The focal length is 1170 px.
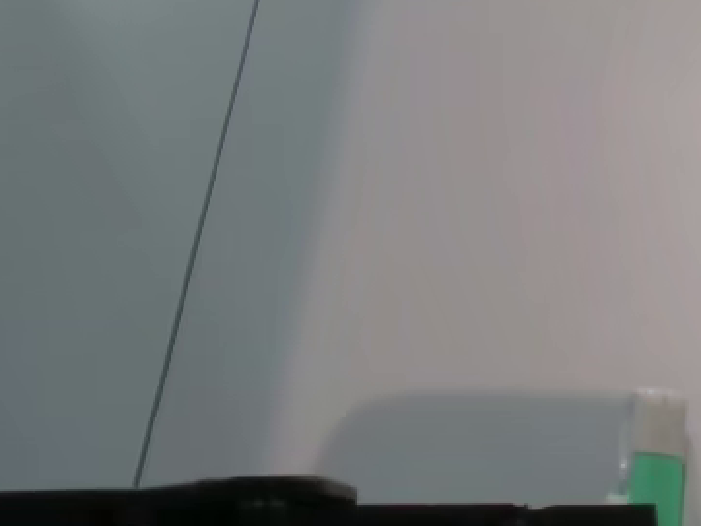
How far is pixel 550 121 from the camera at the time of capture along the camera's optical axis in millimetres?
605

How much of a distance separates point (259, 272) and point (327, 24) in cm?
15.5

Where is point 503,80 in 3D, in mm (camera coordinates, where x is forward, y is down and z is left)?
(625, -95, -80)

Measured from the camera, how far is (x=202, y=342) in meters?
0.628

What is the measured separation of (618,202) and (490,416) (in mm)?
120

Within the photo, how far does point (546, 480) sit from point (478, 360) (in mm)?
68

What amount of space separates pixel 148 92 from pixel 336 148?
0.136 meters

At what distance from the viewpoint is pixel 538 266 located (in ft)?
1.882

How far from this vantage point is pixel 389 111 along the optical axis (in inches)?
25.34

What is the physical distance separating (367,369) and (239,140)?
0.551ft

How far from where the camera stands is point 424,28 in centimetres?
65.8

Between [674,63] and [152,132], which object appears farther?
[152,132]

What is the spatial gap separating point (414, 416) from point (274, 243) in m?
0.132

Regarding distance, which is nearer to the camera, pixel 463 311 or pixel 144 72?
pixel 463 311

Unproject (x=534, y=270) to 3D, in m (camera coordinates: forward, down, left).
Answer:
(0.574, 0.004, -0.089)

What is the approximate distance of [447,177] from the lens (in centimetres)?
61.3

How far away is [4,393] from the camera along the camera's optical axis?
66.6 centimetres

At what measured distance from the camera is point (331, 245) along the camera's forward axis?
623mm

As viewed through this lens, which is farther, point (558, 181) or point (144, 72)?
point (144, 72)

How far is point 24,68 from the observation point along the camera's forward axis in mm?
752

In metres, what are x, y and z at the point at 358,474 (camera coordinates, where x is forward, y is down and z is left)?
(0.563, 0.102, -0.004)
